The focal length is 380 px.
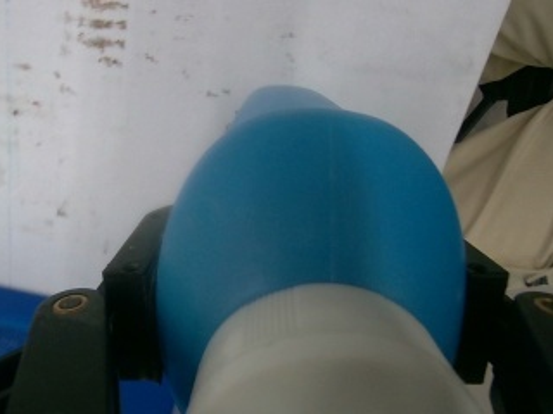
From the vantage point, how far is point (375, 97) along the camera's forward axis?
9.81 inches

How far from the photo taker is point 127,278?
7.6 centimetres

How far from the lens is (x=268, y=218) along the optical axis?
0.07 meters

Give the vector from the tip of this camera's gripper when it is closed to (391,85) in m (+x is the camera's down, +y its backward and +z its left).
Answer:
(-0.086, -0.133, -0.072)

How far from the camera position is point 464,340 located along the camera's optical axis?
86 millimetres

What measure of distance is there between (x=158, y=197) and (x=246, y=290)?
213mm

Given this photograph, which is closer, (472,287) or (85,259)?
(472,287)

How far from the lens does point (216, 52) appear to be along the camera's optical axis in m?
0.24

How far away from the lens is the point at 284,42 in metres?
0.24

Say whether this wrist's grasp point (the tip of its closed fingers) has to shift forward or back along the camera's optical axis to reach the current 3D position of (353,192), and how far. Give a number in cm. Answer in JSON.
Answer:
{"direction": "back", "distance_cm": 3.7}

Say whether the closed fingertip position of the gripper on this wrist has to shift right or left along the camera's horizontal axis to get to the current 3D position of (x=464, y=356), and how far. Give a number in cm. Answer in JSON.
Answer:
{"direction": "right", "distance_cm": 4.1}

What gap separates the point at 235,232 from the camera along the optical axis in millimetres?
74

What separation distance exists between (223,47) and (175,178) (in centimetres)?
9.3

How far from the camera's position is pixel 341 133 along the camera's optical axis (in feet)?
0.27

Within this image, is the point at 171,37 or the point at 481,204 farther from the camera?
the point at 481,204

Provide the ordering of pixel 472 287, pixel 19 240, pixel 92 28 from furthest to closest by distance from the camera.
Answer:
pixel 19 240, pixel 92 28, pixel 472 287

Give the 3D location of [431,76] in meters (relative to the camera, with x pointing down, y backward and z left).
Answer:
(-0.083, -0.246, -0.098)

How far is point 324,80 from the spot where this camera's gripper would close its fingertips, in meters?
0.16

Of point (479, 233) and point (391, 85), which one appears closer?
point (391, 85)

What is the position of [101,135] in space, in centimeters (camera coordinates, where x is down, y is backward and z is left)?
(-5.0, -25.2, 12.2)

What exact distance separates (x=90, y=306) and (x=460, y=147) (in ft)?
1.41

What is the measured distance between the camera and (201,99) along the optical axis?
0.25 meters

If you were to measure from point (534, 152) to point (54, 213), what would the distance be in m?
0.45

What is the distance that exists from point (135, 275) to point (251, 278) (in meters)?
0.03

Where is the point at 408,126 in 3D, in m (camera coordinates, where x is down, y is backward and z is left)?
(-0.053, -0.255, -0.087)

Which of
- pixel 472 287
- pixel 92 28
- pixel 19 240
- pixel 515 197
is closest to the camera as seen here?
pixel 472 287

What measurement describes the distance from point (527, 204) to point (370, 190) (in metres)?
0.38
